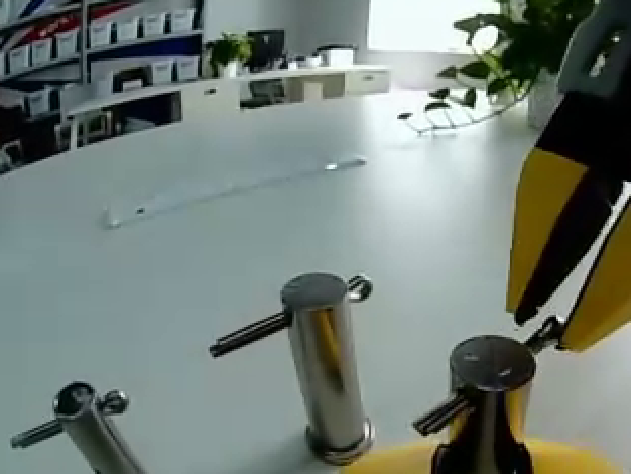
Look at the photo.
Give an estimate of the distance between the surface at [295, 45] and the metal pin at [486, 430]. Round it. Use a full sentence. The 3D distance between the surface at [295, 45] and the metal pin at [486, 430] comes to 5.9 metres.
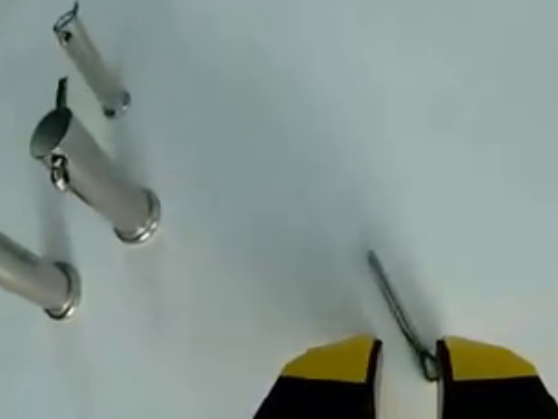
Give an estimate of the distance between the surface at [500, 325] and the surface at [179, 90]. Round it. Use a full sentence. The 3D distance between the surface at [500, 325] and the surface at [179, 90] comes to 0.2 metres.
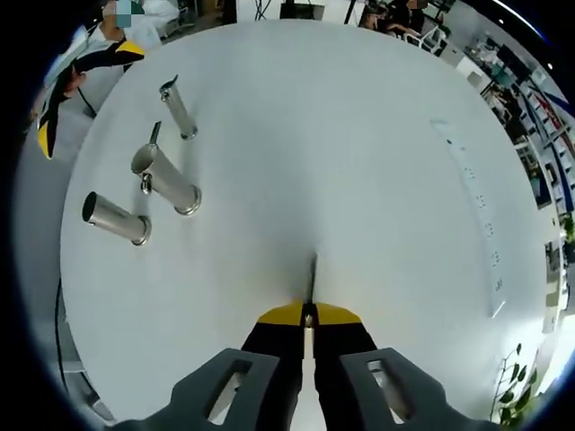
Give an estimate of the distance between the cotter pin at [312, 274] and the surface at [438, 145]. Round it. Use a full sentence. The 3D distance between the cotter pin at [312, 274] and the surface at [438, 145] comes to 0.2 metres.
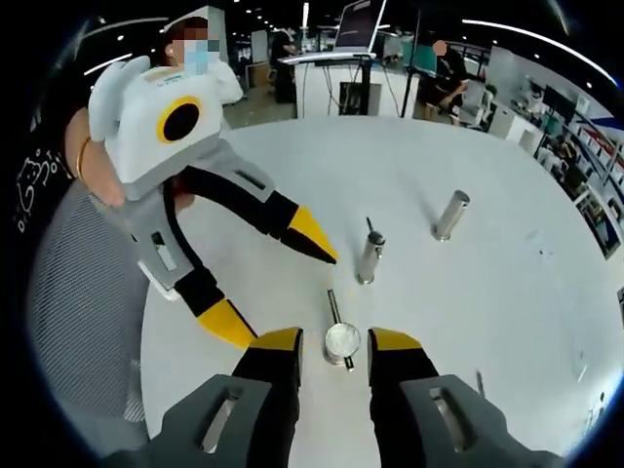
Give an estimate of the distance between the cotter pin at [334, 308] and the surface at [264, 202]. Round it. Use a full sentence. The 3D distance between the cotter pin at [334, 308] and the surface at [264, 202] comes to 0.1 metres.
